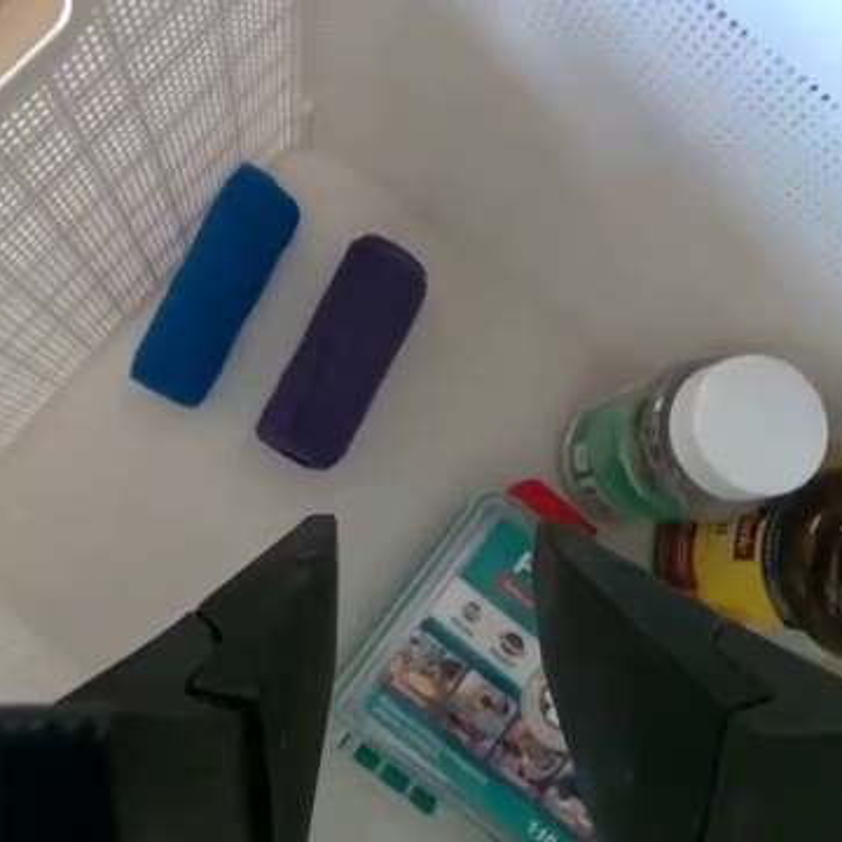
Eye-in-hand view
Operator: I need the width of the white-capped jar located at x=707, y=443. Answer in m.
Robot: ~0.057 m
